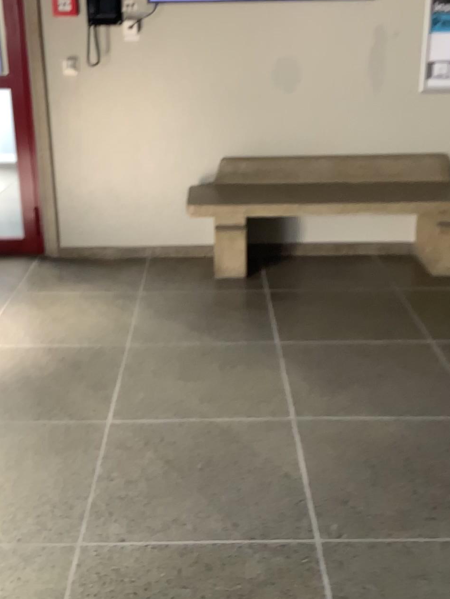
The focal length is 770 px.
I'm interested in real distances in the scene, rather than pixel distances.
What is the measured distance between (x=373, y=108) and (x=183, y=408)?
7.76ft

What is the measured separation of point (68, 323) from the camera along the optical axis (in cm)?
371

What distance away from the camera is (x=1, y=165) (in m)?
4.76

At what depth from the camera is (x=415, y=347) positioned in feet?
11.3

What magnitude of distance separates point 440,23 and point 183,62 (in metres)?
1.46

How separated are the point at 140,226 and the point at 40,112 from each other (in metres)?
0.90

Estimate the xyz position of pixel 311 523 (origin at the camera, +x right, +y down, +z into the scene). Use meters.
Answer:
(0.26, 0.66, 2.32)

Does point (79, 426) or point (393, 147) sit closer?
point (79, 426)

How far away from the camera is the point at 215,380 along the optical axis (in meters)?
3.17

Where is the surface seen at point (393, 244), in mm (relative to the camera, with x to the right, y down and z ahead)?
(1035, -340, 4737)

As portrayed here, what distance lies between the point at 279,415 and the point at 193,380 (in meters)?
0.44

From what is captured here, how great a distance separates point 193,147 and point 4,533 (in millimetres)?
2781

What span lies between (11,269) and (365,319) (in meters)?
2.07

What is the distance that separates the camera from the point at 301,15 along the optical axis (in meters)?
4.24

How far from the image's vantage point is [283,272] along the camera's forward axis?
4.40m

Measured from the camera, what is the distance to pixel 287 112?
4.45m

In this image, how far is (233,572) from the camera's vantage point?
212cm

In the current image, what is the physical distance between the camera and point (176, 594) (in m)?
2.05

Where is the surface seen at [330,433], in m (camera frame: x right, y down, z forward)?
(0.37, 0.48, 2.78)
